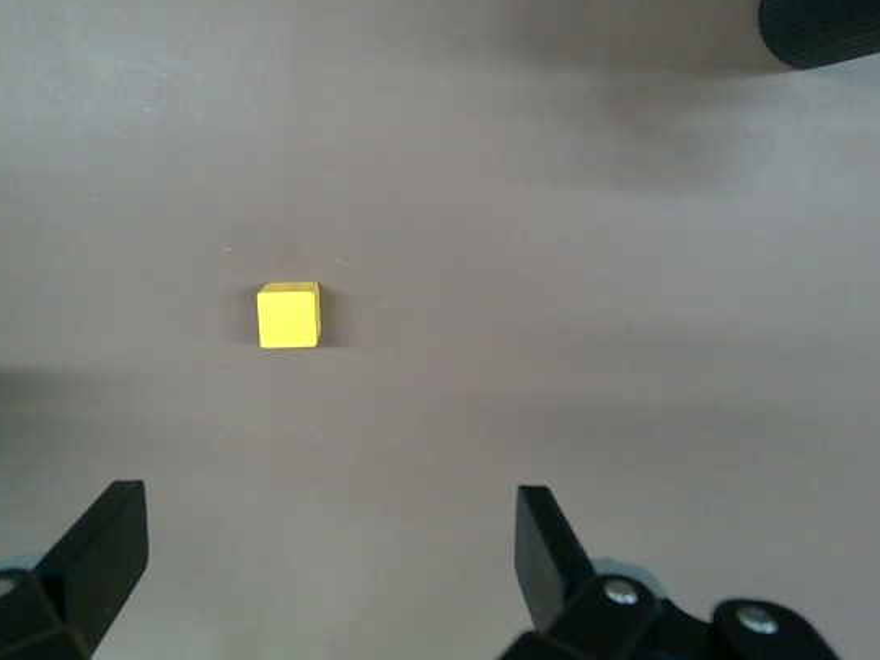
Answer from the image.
- the block measured width: 5 cm
